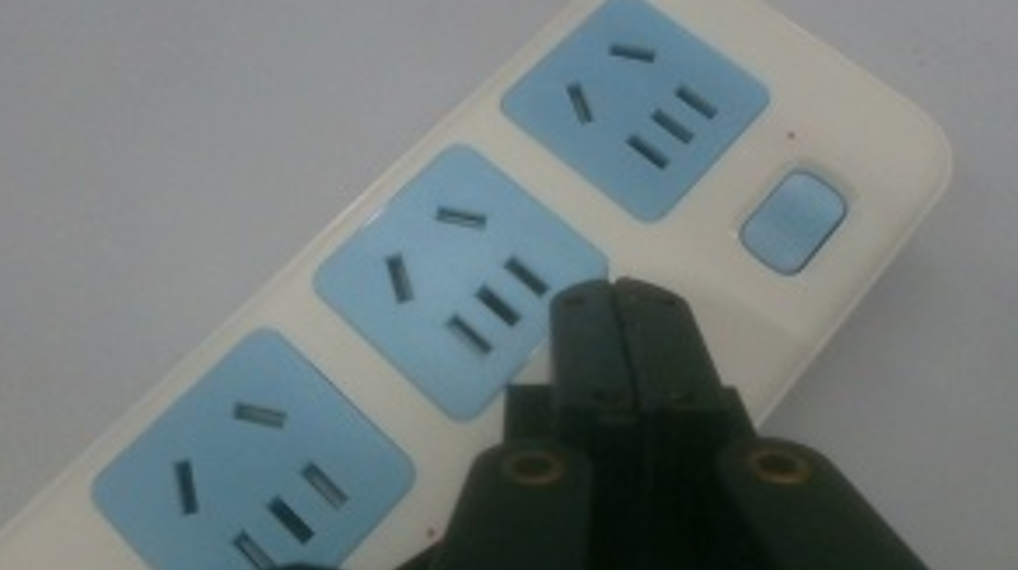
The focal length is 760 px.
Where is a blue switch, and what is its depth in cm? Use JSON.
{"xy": [792, 222], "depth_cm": 12.1}
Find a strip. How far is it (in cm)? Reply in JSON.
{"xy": [330, 400], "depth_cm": 11.0}
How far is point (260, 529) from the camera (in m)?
0.104
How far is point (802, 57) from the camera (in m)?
0.131
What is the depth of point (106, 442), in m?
0.108
